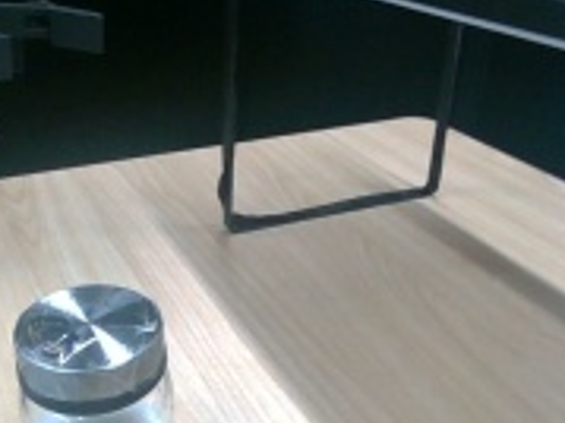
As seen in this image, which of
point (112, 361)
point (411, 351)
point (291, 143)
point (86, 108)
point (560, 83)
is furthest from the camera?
point (560, 83)

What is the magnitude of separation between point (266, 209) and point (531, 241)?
229 millimetres

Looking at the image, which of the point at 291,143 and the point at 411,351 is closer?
the point at 411,351

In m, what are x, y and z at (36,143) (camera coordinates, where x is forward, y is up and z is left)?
(1.335, 0.135, 0.490)

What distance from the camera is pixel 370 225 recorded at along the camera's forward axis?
616 mm

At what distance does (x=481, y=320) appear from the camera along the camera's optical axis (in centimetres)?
48.7

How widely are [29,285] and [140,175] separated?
0.224m

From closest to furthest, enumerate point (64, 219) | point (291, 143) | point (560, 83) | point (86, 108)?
point (64, 219) → point (291, 143) → point (86, 108) → point (560, 83)

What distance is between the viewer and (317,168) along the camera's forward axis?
0.729 metres

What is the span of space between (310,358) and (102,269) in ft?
0.601

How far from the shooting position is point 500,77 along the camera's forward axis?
5.670ft

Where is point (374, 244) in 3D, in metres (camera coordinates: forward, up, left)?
(0.583, -0.028, -0.075)

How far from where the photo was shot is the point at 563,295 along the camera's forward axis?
52.6 centimetres

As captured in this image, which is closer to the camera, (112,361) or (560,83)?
(112,361)

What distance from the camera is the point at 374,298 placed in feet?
1.665

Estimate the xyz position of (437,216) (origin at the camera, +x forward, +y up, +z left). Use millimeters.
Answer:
(641, -5, -139)

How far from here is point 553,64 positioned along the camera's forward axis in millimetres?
1648

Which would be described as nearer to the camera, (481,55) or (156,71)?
(156,71)

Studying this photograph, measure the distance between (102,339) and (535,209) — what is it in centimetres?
50.4

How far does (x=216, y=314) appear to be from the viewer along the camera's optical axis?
0.475 meters

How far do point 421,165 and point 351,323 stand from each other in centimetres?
32.3

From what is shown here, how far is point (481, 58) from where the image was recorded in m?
1.712

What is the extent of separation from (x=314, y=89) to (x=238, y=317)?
3.610ft
